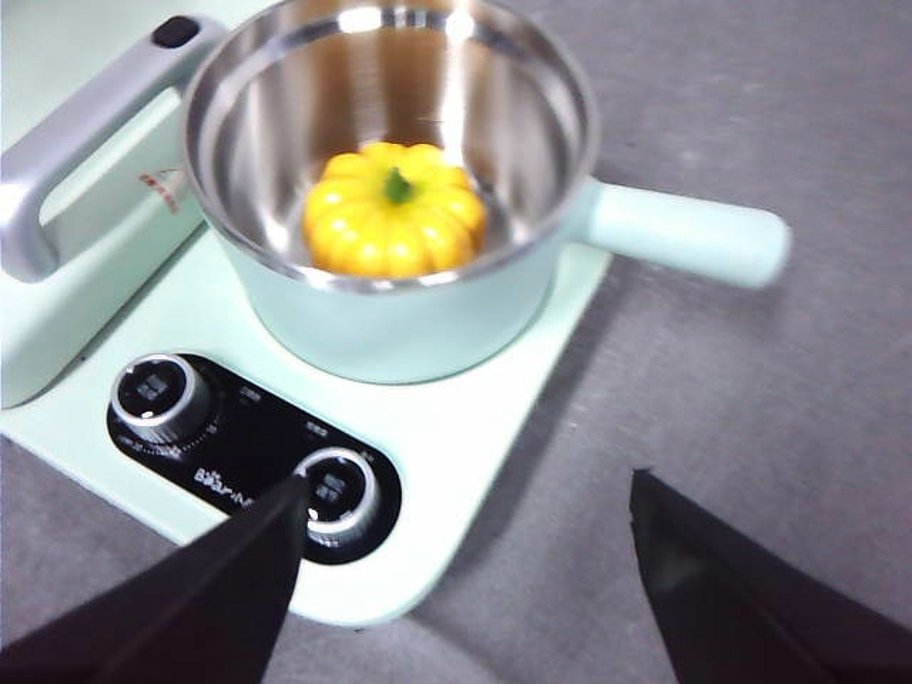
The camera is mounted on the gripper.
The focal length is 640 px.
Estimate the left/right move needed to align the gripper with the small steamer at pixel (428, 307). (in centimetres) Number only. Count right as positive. -1.5
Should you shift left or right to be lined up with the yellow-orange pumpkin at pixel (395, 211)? left
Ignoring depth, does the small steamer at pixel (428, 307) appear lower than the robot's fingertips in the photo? No.
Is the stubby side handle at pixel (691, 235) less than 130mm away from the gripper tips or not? No.
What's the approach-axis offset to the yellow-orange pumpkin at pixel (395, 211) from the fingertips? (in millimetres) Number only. 165
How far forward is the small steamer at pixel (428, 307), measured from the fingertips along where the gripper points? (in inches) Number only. 4.4
